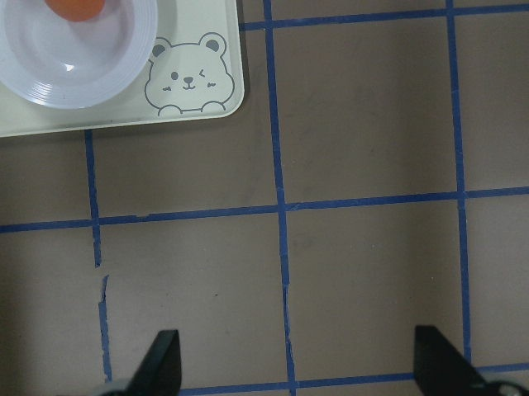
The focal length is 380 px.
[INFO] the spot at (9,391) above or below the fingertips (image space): below
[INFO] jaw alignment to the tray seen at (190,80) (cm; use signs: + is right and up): -11.1, 17.1
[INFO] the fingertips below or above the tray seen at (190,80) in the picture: below
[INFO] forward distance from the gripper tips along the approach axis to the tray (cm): 35.6
